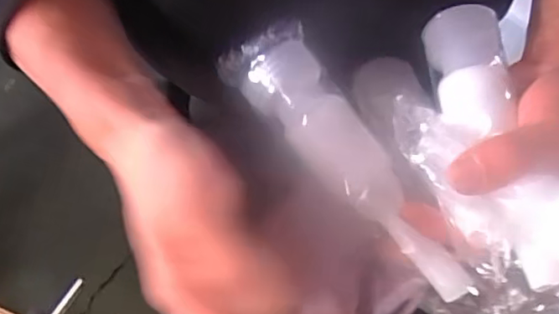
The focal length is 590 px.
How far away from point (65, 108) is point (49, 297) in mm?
1362

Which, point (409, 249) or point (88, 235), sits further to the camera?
point (88, 235)

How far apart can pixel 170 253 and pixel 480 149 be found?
0.496 ft

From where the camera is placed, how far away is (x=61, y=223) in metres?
1.611

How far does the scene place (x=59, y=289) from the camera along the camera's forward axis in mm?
1564

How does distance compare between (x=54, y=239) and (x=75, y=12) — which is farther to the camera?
(x=54, y=239)

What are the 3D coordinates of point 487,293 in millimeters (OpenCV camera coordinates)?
(109, 71, 309)

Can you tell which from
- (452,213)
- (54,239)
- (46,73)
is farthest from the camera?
(54,239)

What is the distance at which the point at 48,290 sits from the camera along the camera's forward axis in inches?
60.81

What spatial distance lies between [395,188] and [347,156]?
31mm

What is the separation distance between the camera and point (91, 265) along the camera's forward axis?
1622mm

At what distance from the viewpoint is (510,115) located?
1.024 feet

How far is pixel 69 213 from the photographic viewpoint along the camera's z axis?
5.349 feet

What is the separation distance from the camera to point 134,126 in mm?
288

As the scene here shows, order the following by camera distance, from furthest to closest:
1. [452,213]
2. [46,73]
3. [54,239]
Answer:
[54,239]
[46,73]
[452,213]

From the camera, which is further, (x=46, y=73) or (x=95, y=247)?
(x=95, y=247)

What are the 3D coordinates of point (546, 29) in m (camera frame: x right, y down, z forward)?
(0.162, -0.077, 0.350)

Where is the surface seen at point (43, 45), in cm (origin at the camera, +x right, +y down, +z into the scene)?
(-12.6, -6.0, 31.8)

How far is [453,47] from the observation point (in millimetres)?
348

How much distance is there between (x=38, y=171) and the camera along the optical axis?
1611 mm

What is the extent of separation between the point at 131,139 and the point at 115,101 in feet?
0.075

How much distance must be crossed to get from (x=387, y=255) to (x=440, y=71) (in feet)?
0.380

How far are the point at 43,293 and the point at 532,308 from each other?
1.459 meters
